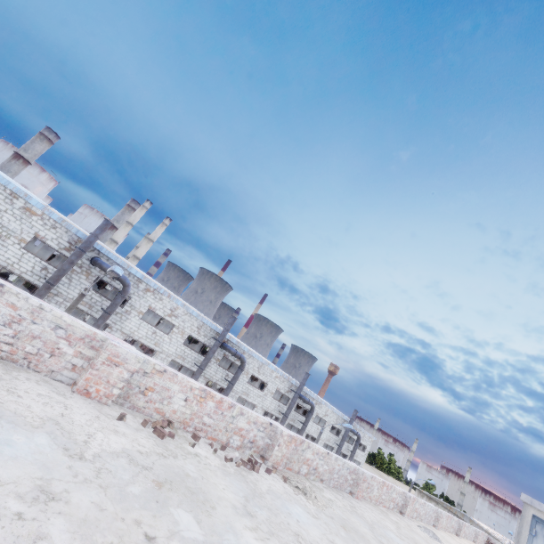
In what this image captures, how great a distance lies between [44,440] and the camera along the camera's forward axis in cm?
275

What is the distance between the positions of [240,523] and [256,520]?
425 millimetres

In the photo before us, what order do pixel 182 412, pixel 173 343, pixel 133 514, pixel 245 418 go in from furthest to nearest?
1. pixel 173 343
2. pixel 245 418
3. pixel 182 412
4. pixel 133 514

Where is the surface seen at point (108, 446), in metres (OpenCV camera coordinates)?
(-1.89, 2.01, 3.32)

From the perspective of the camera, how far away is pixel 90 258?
817 inches

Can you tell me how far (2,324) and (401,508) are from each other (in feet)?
48.2

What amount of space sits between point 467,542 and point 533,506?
17.4 metres

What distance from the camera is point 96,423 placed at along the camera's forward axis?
3655 millimetres

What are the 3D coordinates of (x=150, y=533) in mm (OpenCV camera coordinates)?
(-1029, 2229, 2458)

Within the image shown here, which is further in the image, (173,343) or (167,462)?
(173,343)

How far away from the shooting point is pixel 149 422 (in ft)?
14.6

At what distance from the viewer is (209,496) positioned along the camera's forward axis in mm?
3654

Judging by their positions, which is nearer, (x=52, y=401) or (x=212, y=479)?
(x=52, y=401)

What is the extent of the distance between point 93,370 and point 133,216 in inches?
3289

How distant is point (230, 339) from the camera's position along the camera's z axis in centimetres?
2845

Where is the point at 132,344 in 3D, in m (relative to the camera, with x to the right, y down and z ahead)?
(-19.69, 10.21, 40.39)

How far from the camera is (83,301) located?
20738 mm

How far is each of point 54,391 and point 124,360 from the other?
2.92 feet

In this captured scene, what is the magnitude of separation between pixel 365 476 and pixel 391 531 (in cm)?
154

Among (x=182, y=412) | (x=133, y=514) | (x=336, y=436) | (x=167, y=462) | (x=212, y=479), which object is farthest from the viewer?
(x=336, y=436)

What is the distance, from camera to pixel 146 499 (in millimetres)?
2838

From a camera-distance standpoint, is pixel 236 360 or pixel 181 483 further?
pixel 236 360

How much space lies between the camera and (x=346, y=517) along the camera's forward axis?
6470 millimetres
